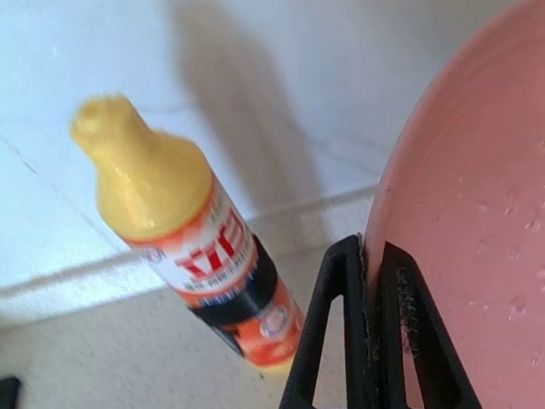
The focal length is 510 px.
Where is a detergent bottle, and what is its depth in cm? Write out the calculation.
Location: (185, 233)
Opposite edges: (153, 269), (228, 196)
Apparent size = sqrt((228 - 153)**2 + (269 - 196)**2) = 105 px
Actual size ~ 5.1 cm
Depth = focal length * actual size / apparent size = 510 * 5.1 / 105 = 24.8 cm
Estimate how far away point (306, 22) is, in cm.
29.7
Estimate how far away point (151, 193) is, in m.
0.22
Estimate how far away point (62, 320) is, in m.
0.48
